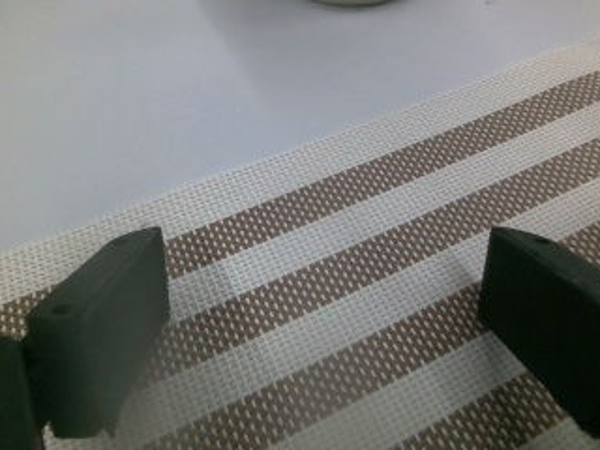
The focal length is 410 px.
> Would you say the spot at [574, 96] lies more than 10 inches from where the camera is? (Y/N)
N.
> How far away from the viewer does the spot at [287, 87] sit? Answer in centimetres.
It's about 14.2 centimetres away.
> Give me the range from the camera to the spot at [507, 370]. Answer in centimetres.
About 9.7 centimetres.
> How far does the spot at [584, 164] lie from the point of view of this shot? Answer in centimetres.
Around 12.7 centimetres.
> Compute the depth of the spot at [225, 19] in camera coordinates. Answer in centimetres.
The camera is 16.0 centimetres from the spot at [225, 19].
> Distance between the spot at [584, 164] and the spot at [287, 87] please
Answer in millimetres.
Looks like 97 millimetres.
